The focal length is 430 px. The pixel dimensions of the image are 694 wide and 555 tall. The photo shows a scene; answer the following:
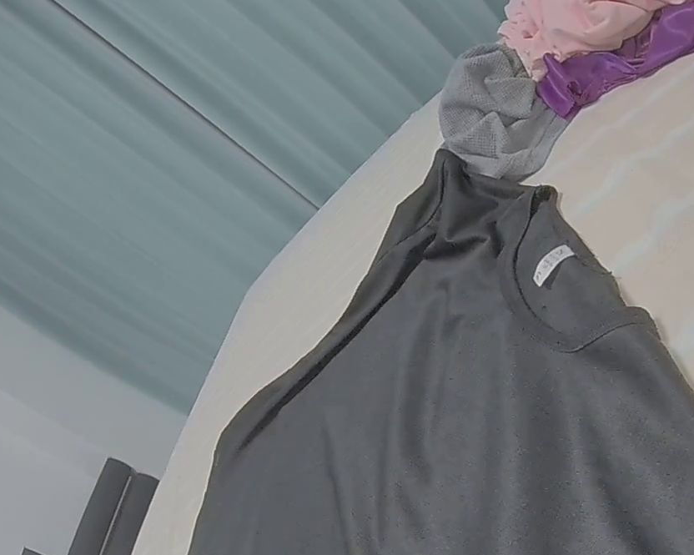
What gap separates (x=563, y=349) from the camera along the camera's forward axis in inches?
8.13

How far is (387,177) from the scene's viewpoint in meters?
0.914

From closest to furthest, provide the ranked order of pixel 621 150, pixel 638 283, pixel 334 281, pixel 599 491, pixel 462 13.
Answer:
pixel 599 491, pixel 638 283, pixel 621 150, pixel 334 281, pixel 462 13

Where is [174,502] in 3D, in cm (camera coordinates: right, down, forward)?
(-35.1, 40.2, 75.8)

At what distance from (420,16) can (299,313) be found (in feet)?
3.948

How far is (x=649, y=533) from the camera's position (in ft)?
0.350

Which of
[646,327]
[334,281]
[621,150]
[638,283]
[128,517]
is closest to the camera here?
[646,327]

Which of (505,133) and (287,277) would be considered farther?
(287,277)

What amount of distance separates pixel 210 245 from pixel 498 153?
1797mm

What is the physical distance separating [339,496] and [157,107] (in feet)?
5.958

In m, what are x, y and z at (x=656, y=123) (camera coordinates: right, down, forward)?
(0.224, -0.132, 0.276)

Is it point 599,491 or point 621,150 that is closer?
point 599,491

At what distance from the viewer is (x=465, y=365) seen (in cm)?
26.7

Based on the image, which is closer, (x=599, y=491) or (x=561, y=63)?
(x=599, y=491)

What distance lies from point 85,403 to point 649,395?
293.2cm

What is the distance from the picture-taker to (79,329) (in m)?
2.432

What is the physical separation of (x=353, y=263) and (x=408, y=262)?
9.62 inches

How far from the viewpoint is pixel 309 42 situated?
5.017 feet

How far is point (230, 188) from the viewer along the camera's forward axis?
73.33 inches

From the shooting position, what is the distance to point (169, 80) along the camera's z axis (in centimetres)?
165.8

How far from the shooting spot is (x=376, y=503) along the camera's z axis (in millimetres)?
250

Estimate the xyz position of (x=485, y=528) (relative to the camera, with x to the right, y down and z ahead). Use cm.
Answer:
(6.1, 11.6, 17.1)

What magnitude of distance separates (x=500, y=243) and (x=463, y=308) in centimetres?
6.8
